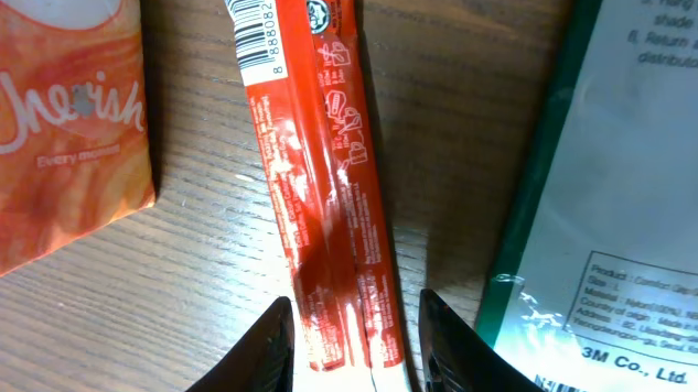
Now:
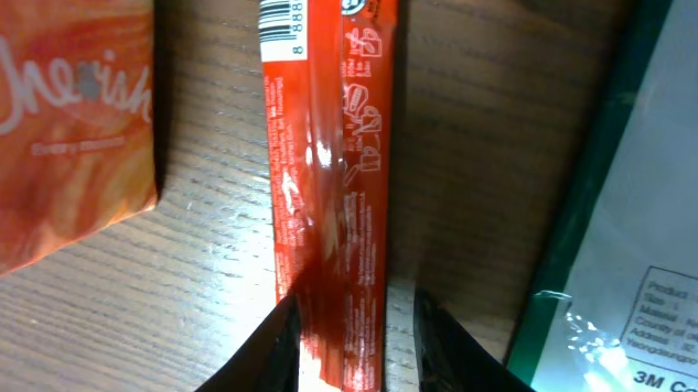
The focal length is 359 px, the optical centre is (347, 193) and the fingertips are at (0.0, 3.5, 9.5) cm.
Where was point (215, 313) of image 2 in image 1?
[211, 296]
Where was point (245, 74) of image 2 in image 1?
[224, 83]
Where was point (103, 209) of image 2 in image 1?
[103, 209]
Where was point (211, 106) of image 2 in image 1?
[196, 113]
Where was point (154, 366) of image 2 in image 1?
[163, 343]
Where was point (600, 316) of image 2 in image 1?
[549, 296]
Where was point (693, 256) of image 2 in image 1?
[629, 241]
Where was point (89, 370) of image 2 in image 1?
[109, 346]
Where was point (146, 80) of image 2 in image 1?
[136, 94]
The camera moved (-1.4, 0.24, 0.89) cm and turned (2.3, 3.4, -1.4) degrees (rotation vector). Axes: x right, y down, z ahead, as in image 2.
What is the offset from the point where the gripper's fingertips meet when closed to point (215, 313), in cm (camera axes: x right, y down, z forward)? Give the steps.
In image 1: (211, 296)
Lens distortion: small
Corrected for the turn = (211, 296) rotated by (-2.3, -3.4, 1.4) degrees = (181, 311)
Disparity in x = 181 - 215 = -34 px
Pixels from centre = 181 - 347 = -166 px
Depth = (focal length · move right - pixels from centre · move ahead) / disparity = (359 · (-1.4) - (-166) · 0.89) / (-34) = (-502.6 - (-147.74)) / (-34) = -354.86 / (-34) = 10.4 cm
Right of the camera = (x - centre x) · depth / focal length = (215 - 347) · 10.4 / 359 = -3.8 cm
Down from the camera = (y - centre y) · depth / focal length = (313 - 193) · 10.4 / 359 = 3.5 cm
Offset = (right, down, depth) - fingertips = (-3.8, 3.5, 10.4) - (0.0, 3.5, 9.5) = (-3.8, 0.0, 0.9) cm
Would the fingertips close on that exact spot? maybe
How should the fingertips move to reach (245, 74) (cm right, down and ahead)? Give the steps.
In image 1: (224, 83)
Lens distortion: small
Corrected for the turn = (224, 83) rotated by (-2.3, -3.4, 1.4) degrees = (204, 93)
Disparity in x = 204 - 245 = -41 px
Pixels from centre = 204 - 347 = -143 px
Depth = (focal length · move right - pixels from centre · move ahead) / disparity = (359 · (-1.4) - (-143) · 0.89) / (-41) = (-502.6 - (-127.27)) / (-41) = -375.33 / (-41) = 9.2 cm
Right of the camera = (x - centre x) · depth / focal length = (245 - 347) · 9.2 / 359 = -2.6 cm
Down from the camera = (y - centre y) · depth / focal length = (74 - 193) · 9.2 / 359 = -3.0 cm
Offset = (right, down, depth) - fingertips = (-2.6, -3.0, 9.2) - (0.0, 3.5, 9.5) = (-2.6, -6.5, -0.3) cm
Would the fingertips close on that exact spot? no
